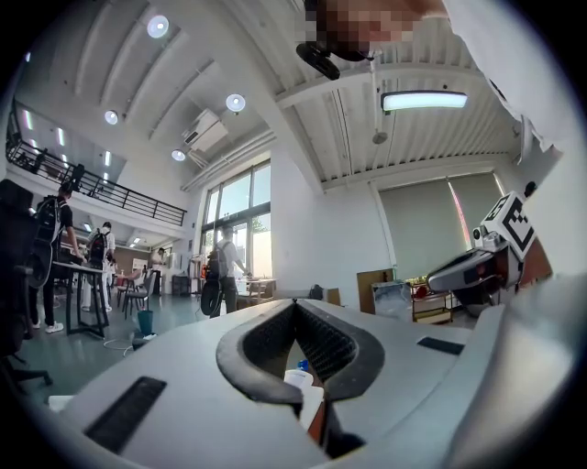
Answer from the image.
Query: Between the surface at (325, 186) and the surface at (343, 295), which is further from where the shot was taken?
Result: the surface at (325, 186)
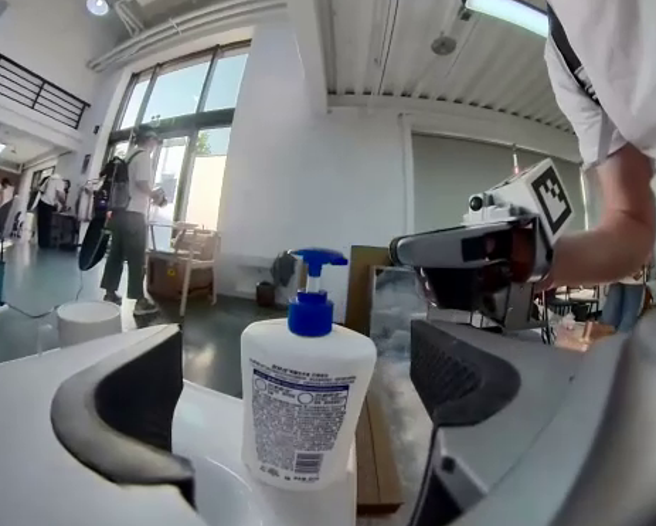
Query: Between the surface at (234, 304) and the surface at (224, 233), which is further from where the shot was taken?
Result: the surface at (224, 233)
